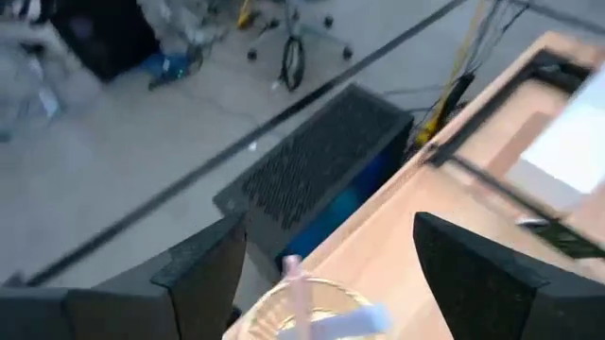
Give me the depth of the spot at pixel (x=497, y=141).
0.52 m
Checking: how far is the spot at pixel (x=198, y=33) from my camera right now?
2.15 m
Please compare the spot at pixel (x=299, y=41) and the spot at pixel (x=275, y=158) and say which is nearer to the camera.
the spot at pixel (x=275, y=158)
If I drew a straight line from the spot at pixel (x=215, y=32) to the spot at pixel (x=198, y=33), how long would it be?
0.13 m
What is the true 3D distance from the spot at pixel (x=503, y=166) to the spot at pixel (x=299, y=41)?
1.42 m
